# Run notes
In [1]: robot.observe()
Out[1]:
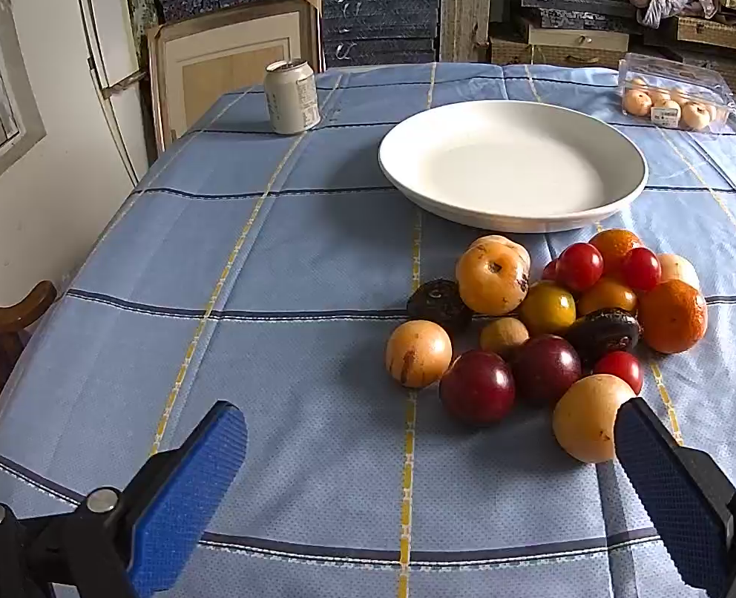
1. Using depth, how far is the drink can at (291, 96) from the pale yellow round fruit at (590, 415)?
0.490 m.
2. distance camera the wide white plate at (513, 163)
0.435 m.
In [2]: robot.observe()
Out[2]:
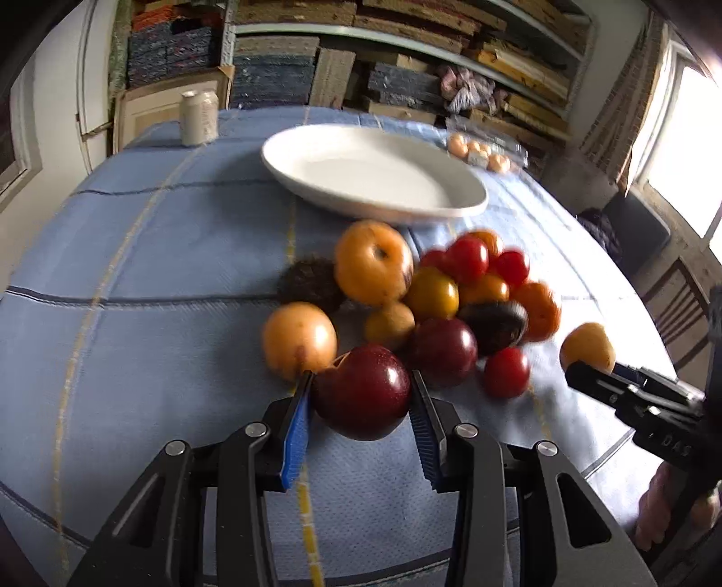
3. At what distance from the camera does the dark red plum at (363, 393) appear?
0.100 m.
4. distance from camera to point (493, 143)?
0.459 m.
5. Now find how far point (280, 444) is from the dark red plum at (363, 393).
0.039 m.
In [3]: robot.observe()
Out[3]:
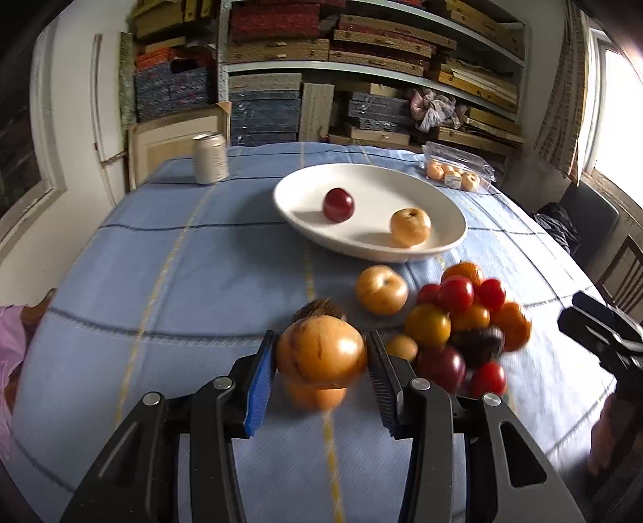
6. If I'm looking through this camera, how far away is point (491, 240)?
0.326 m.
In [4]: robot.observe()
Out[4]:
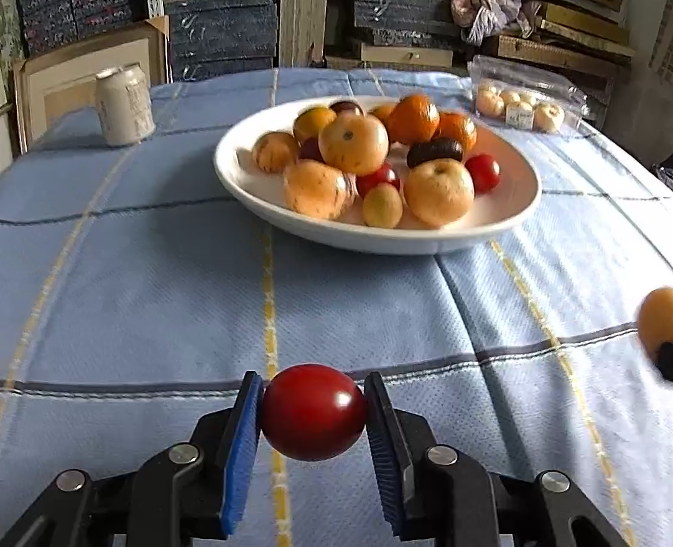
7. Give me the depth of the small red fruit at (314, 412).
0.104 m.
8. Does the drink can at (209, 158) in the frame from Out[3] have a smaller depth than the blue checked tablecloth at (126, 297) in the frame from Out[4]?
Nope.
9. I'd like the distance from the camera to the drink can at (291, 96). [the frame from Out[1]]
0.521 m.
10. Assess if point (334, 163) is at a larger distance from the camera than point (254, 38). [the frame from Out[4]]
Nope.
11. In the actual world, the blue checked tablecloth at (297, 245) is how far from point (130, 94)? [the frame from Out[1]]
1.470 m.
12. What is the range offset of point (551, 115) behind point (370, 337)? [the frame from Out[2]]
0.902 m.
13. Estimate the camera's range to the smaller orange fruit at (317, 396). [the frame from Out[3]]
0.130 m.
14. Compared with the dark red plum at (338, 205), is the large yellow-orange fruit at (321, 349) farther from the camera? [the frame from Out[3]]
Nope.
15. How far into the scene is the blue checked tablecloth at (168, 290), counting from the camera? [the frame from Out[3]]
0.212 m.
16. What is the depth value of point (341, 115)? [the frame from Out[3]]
1.246 m.
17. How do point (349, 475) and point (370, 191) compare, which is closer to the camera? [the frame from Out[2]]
Point (349, 475).
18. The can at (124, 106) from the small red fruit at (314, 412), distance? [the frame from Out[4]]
0.396 m.
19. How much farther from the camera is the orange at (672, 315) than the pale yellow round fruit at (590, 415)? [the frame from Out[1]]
0.035 m.
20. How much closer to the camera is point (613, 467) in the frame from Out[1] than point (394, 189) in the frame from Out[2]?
0.088 m.
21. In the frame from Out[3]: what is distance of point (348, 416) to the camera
0.145 m.
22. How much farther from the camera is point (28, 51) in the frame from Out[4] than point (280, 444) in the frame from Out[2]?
0.895 m.
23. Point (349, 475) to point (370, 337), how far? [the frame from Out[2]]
0.075 m.
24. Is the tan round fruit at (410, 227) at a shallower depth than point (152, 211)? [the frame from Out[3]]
Yep.
